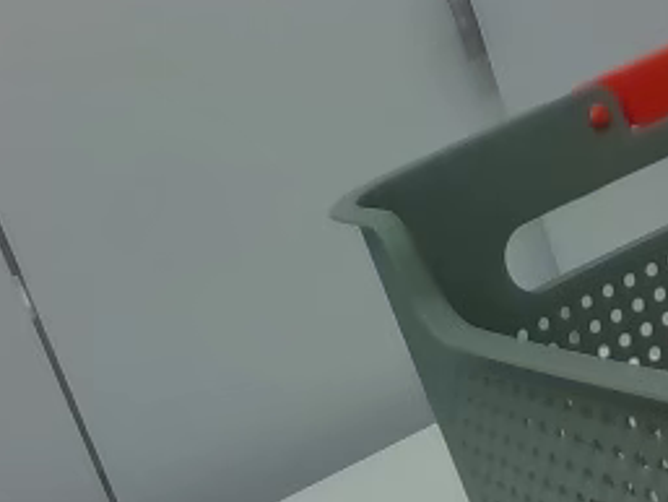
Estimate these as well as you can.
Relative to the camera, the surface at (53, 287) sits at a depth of 0.88 m.
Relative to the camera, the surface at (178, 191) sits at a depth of 0.89 m.
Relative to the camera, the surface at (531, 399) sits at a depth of 0.45 m.
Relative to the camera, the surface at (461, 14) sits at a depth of 0.92 m.
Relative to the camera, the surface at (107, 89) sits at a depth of 0.87 m.
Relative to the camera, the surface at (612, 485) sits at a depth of 0.42 m.
